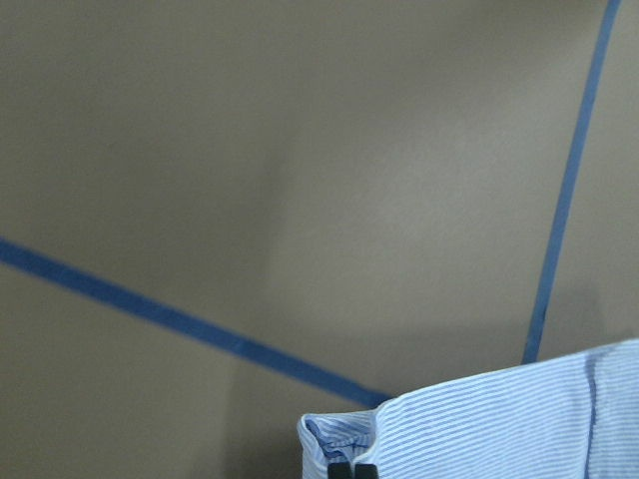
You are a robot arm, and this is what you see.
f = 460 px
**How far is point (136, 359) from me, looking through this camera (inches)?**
It's roughly 8.7 inches from the lens.

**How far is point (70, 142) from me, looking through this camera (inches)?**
It's roughly 9.0 inches from the lens.

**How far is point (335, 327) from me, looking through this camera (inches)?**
It's roughly 9.8 inches from the lens.

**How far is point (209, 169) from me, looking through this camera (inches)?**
It's roughly 9.6 inches from the lens.

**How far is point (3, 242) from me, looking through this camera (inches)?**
It's roughly 8.4 inches from the lens.

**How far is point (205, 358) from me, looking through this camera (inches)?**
It's roughly 9.0 inches from the lens.

